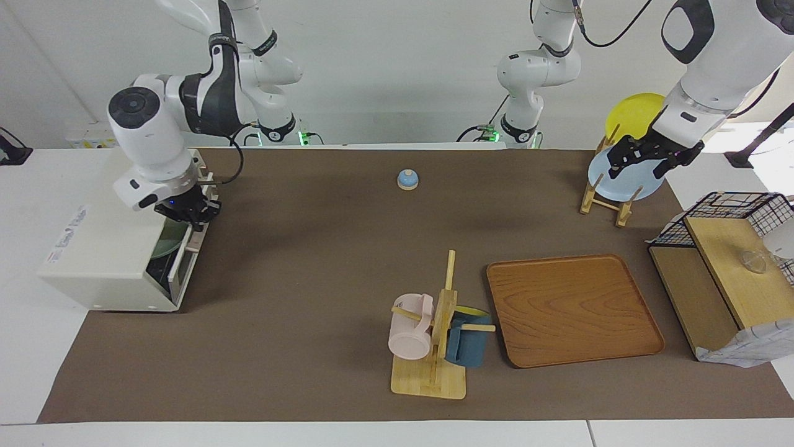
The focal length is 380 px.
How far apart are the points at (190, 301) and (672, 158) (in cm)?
107.2
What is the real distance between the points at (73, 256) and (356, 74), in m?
1.284
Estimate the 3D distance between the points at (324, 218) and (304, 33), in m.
0.907
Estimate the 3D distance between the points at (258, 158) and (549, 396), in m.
1.036
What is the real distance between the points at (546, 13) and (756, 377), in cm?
99.2
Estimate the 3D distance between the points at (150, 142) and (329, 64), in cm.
124.0
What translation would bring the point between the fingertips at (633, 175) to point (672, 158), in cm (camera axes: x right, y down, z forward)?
2.5, -2.1, -7.1
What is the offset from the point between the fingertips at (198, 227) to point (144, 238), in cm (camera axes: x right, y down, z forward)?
-8.0, 2.1, -6.1
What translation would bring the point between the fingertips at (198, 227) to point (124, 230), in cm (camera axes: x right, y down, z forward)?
-12.7, 0.6, -5.3
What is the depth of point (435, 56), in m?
1.657
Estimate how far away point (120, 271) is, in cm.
74.6
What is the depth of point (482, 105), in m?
1.868
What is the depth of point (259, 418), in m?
0.781
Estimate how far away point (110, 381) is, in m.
0.818
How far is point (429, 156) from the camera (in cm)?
123.6
